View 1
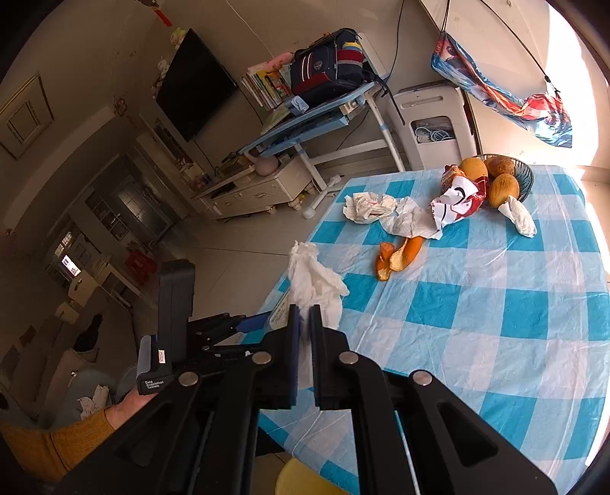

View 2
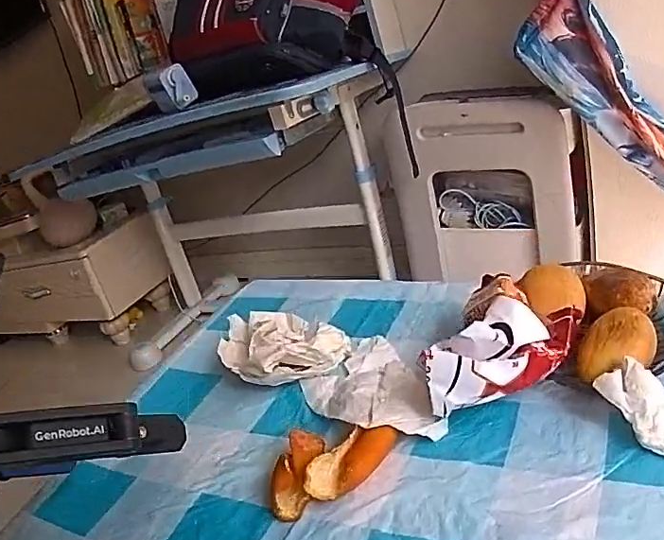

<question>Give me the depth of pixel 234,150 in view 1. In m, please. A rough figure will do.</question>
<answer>around 2.0 m</answer>
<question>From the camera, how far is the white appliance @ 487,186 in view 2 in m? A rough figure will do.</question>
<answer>around 1.1 m</answer>
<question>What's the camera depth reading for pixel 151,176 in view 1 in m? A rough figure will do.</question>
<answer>around 3.8 m</answer>
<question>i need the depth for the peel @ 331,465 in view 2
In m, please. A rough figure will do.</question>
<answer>around 0.3 m</answer>
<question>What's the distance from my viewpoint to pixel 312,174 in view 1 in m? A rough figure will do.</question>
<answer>around 1.5 m</answer>
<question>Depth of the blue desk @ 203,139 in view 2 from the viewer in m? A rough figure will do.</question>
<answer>around 1.1 m</answer>
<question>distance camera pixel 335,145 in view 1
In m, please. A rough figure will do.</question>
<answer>around 1.4 m</answer>
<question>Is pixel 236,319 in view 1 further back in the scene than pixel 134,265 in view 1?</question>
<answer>no</answer>
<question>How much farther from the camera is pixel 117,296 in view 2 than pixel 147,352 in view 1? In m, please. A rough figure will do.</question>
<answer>1.3 m</answer>
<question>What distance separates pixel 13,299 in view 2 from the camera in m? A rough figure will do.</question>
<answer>around 1.7 m</answer>
